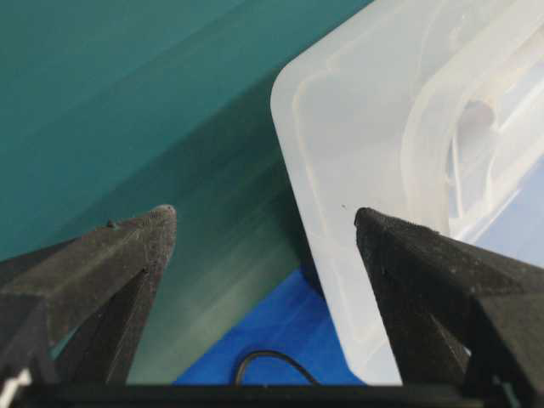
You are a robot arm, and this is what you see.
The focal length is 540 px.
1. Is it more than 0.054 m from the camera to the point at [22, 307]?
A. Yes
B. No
A
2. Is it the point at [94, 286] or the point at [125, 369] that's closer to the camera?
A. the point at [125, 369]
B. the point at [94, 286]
B
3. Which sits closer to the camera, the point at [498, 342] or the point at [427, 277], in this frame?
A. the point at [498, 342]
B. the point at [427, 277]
A
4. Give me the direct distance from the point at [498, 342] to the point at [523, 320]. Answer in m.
0.006 m
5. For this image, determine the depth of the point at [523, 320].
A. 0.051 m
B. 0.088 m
B
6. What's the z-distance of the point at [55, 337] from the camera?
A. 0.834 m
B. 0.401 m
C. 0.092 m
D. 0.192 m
C
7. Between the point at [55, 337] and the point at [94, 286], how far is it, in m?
0.016 m
